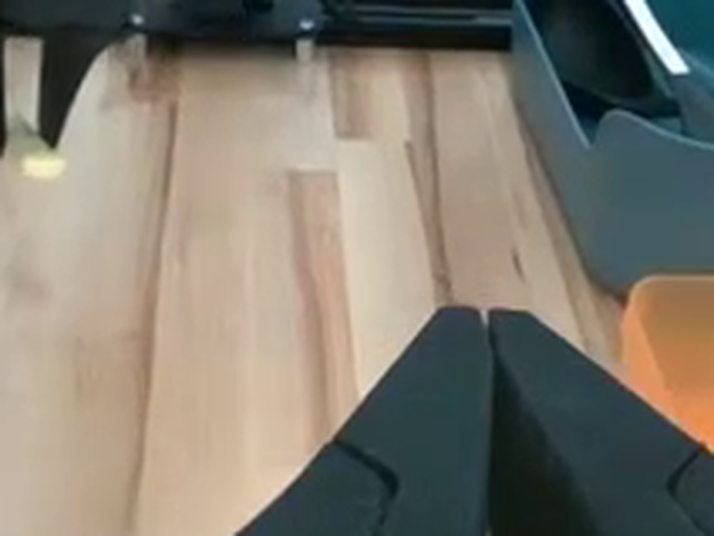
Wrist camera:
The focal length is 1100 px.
* **measured depth of point x=392, y=480:** 2.8 inches
* **estimated depth of point x=264, y=345:** 20.6 inches
* **depth reading for point x=28, y=311:** 20.7 inches
* **shallower of point x=604, y=328 and point x=257, y=25:** point x=604, y=328
